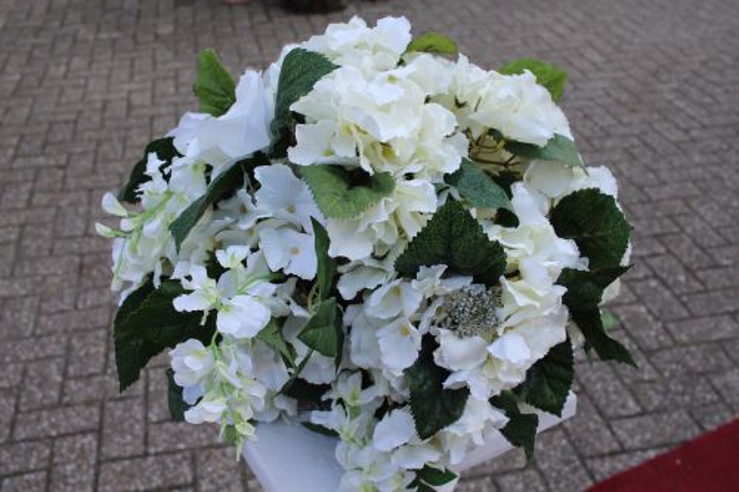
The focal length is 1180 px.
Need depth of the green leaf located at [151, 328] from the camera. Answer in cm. Approximately 108.1 centimetres.
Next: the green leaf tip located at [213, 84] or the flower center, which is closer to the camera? The flower center.
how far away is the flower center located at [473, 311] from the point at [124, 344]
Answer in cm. Approximately 34.1 centimetres.
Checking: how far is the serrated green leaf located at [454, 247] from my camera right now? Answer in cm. Approximately 99.4 centimetres.
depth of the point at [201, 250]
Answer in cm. Approximately 108.0 centimetres.
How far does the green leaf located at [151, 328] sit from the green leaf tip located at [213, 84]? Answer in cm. Approximately 26.1 centimetres.
